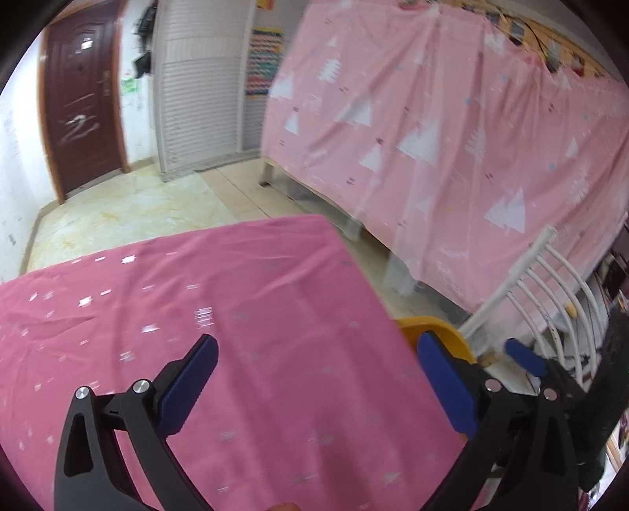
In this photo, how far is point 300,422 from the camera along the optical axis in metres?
0.144

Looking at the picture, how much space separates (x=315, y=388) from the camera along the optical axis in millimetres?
164

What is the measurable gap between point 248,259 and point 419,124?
3.450 feet

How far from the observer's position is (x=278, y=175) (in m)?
1.845

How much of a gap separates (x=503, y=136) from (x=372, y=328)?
1.040 m

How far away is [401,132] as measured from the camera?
3.104ft

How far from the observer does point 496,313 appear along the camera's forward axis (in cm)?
80.6

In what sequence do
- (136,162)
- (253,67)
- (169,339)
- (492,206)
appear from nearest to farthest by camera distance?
1. (169,339)
2. (492,206)
3. (253,67)
4. (136,162)

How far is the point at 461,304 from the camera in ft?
3.046

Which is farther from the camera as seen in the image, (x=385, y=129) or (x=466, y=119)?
(x=385, y=129)

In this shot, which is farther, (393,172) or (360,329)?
(393,172)

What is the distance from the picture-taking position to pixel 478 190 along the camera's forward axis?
0.826m

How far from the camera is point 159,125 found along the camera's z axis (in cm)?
133.0

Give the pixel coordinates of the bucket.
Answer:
(440, 334)

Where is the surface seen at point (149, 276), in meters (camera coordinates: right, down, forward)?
(-0.167, 0.008, 0.201)

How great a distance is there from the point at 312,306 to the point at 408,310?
3.608ft

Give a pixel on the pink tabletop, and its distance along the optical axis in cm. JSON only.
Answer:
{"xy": [236, 299], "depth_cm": 20.5}

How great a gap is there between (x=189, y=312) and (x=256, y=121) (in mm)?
2290

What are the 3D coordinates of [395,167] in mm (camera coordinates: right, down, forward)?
(373, -473, 1028)
